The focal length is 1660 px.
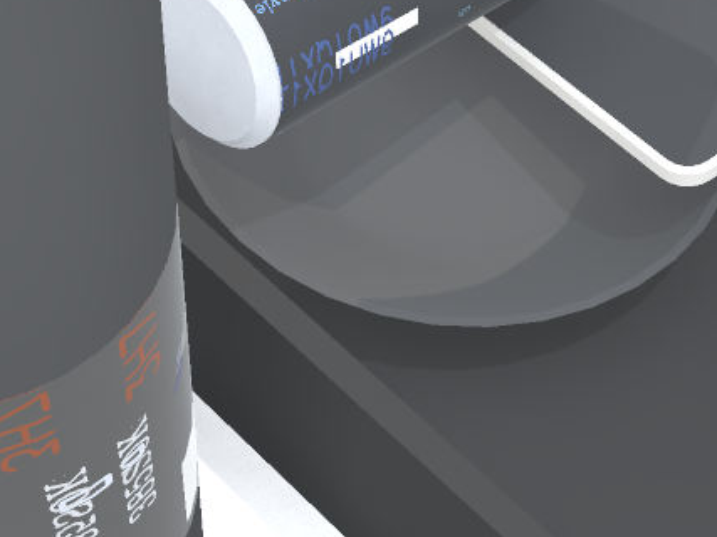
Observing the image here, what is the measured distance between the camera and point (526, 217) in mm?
516

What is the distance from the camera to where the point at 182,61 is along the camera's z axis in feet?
1.451

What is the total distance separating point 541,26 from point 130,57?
266mm

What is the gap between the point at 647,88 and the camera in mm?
490

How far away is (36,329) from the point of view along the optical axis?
29.1 centimetres

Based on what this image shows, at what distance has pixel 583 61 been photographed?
50.0 cm

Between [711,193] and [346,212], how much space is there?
0.112 metres

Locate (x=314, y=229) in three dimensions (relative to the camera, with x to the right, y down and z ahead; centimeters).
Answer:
(-1.3, -1.2, 50.3)

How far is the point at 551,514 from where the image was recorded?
1.519 ft

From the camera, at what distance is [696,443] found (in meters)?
0.477

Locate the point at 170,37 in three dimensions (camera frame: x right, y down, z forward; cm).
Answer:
(-4.9, -6.1, 44.1)

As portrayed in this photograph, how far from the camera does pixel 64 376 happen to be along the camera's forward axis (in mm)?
308
